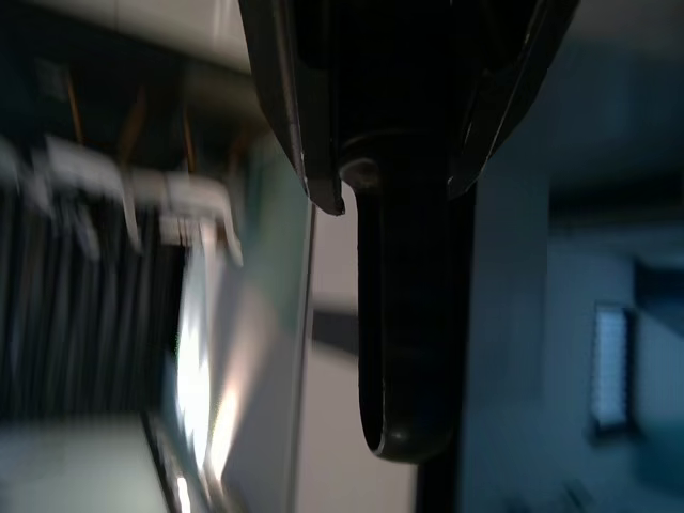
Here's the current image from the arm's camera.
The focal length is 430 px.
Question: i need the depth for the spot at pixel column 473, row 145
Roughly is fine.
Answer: 8 cm

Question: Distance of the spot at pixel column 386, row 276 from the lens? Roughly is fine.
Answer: 7 cm

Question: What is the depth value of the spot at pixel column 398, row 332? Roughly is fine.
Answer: 7 cm

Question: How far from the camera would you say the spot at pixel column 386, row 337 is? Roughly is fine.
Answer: 7 cm

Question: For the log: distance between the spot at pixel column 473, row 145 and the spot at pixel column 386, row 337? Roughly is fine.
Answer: 4 cm

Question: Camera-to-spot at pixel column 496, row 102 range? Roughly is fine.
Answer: 7 cm

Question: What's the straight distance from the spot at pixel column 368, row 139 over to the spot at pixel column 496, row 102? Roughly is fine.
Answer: 2 cm

